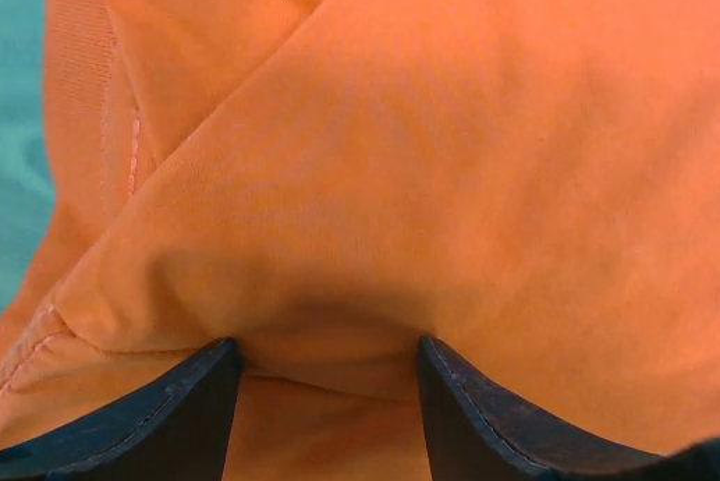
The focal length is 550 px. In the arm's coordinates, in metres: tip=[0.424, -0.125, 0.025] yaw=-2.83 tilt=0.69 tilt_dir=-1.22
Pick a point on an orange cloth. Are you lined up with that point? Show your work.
Orange cloth: at (327, 155)
Where the gripper would land, going straight down: (328, 347)
Error right in the image ≈ 0.001 m
Error up in the image ≈ 0.051 m
Image right, in the arm's axes = (cos(yaw), sin(yaw)) = (cos(-2.83), sin(-2.83)) = (-0.952, -0.307)
Image up, in the arm's axes = (-sin(yaw), cos(yaw)) = (0.307, -0.952)
Move = error right × image right + error up × image up = 0.001 × (-0.952, -0.307) + 0.051 × (0.307, -0.952) = (0.015, -0.049) m
Target = tip + move = (0.424, -0.125) + (0.015, -0.049) = (0.439, -0.174) m
Length of the move = √(0.015² + (-0.049)²) = 0.051 m
Lined up (within 0.02 m)? 0.051 ≥ 0.02, so no
